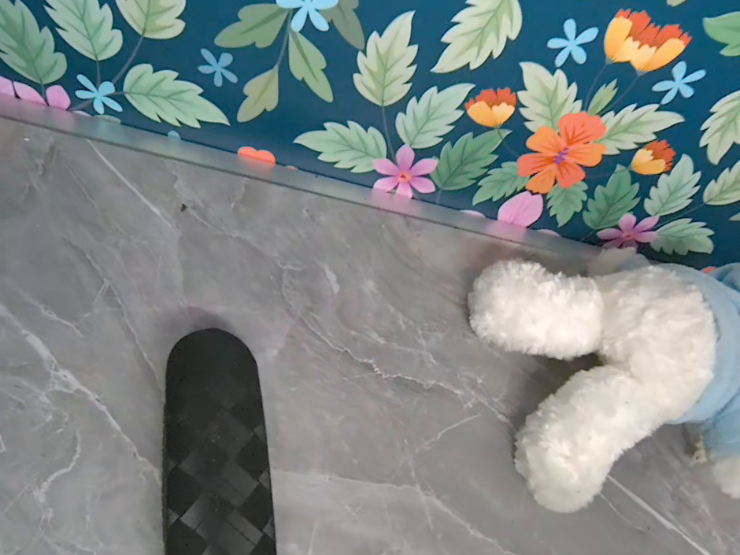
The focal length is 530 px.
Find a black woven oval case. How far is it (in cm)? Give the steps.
Pixel: (218, 483)
Edge pixels: (163, 481), (270, 475)
Apparent size = sqrt((270 - 163)**2 + (481 - 475)**2) = 107 px
Real size ~ 5.8 cm
Depth = focal length * real size / apparent size = 530 * 5.8 / 107 = 28.7 cm
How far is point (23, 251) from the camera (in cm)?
35.7
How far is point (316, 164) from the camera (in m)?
0.459
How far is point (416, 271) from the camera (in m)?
0.454
